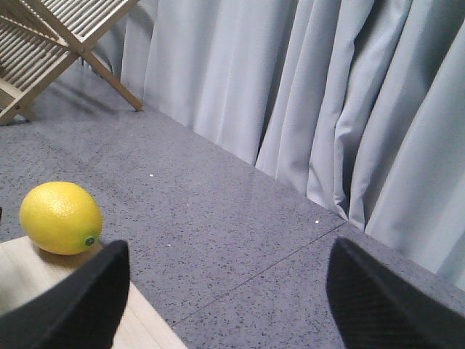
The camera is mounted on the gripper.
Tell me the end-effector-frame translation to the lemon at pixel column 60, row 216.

0.154 m left, then 0.083 m down, then 0.188 m forward

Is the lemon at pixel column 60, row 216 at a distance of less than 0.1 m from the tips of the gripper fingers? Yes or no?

no

